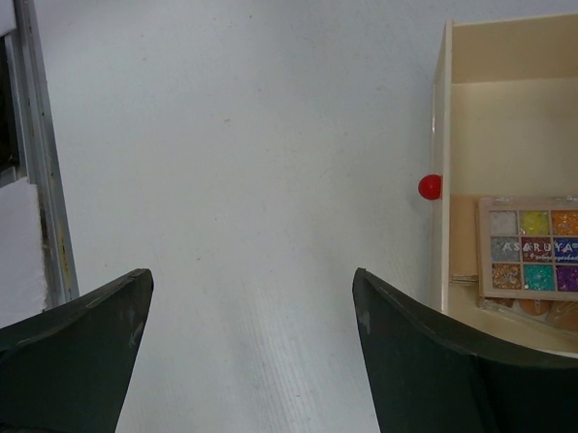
The left/right gap between the gripper fingers and the glitter palette @ (527, 234) measures 18.4 centimetres right.
The glitter palette @ (527, 234) lies ahead of the gripper tips, along the gripper axis, by 8.5 centimetres.
